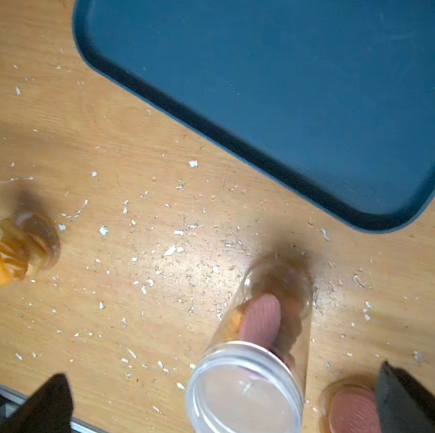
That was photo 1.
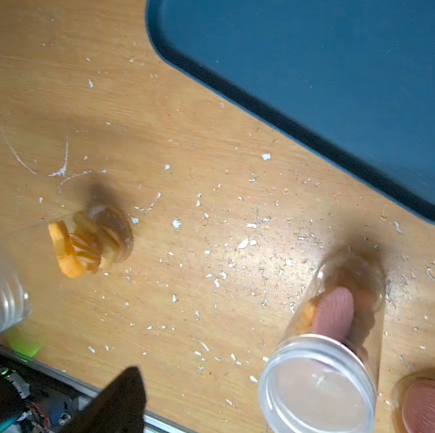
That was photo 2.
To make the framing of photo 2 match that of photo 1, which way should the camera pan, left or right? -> right
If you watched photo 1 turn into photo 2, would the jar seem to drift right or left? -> right
